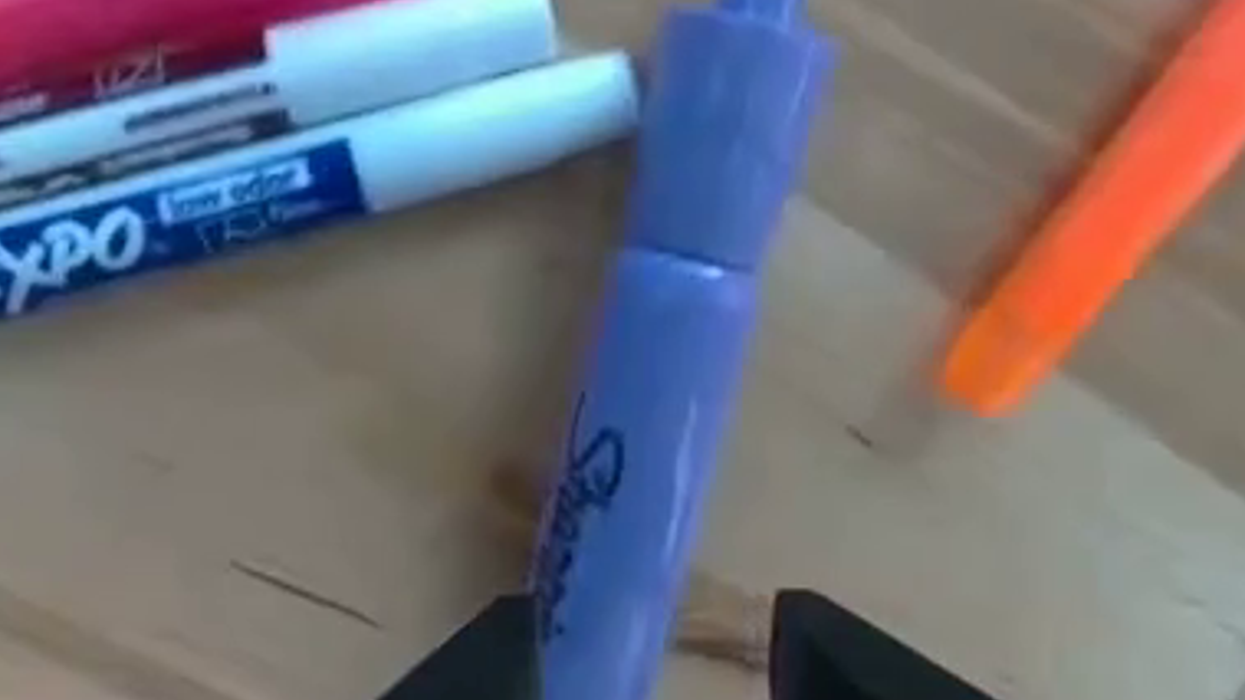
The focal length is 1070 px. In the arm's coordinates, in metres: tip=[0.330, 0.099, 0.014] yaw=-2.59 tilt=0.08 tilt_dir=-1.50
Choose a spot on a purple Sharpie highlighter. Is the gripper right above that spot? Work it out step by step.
Purple Sharpie highlighter: at (648, 517)
Going straight down, the gripper lands at: (653, 594)
Gap right in the picture ≈ 0.000 m
Gap up in the picture ≈ 0.009 m
Picture right, in the arm's axes = (cos(yaw), sin(yaw)) = (cos(-2.59), sin(-2.59)) = (-0.852, -0.524)
Picture up, in the arm's axes = (-sin(yaw), cos(yaw)) = (0.524, -0.852)
Move = gap right · picture right + gap up · picture up = 0.000 · (-0.852, -0.524) + 0.009 · (0.524, -0.852) = (0.005, -0.008) m
Target = tip + move = (0.330, 0.099) + (0.005, -0.008) = (0.335, 0.091) m
Length of the move = √(0.005² + (-0.008)²) = 0.009 m
Lined up (within 0.02 m)? 0.009 < 0.02, so yes
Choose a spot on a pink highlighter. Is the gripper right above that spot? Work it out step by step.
Pink highlighter: at (21, 8)
Going straight down, the gripper lands at: (653, 594)
Gap right in the picture ≈ -0.062 m
Gap up in the picture ≈ 0.062 m
Picture right, in the arm's axes = (cos(yaw), sin(yaw)) = (cos(-2.59), sin(-2.59)) = (-0.852, -0.524)
Picture up, in the arm's axes = (-sin(yaw), cos(yaw)) = (0.524, -0.852)
Move = gap right · picture right + gap up · picture up = -0.062 · (-0.852, -0.524) + 0.062 · (0.524, -0.852) = (0.085, -0.020) m
Target = tip + move = (0.330, 0.099) + (0.085, -0.020) = (0.415, 0.079) m
Length of the move = √(0.085² + (-0.020)²) = 0.087 m
Lined up (within 0.02 m)? 0.087 ≥ 0.02, so no
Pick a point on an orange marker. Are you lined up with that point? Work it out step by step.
Orange marker: at (1220, 103)
Going straight down, the gripper lands at: (653, 594)
Gap right in the picture ≈ 0.062 m
Gap up in the picture ≈ 0.052 m
Picture right, in the arm's axes = (cos(yaw), sin(yaw)) = (cos(-2.59), sin(-2.59)) = (-0.852, -0.524)
Picture up, in the arm's axes = (-sin(yaw), cos(yaw)) = (0.524, -0.852)
Move = gap right · picture right + gap up · picture up = 0.062 · (-0.852, -0.524) + 0.052 · (0.524, -0.852) = (-0.026, -0.077) m
Target = tip + move = (0.330, 0.099) + (-0.026, -0.077) = (0.304, 0.022) m
Length of the move = √((-0.026)² + (-0.077)²) = 0.081 m
Lined up (within 0.02 m)? 0.081 ≥ 0.02, so no
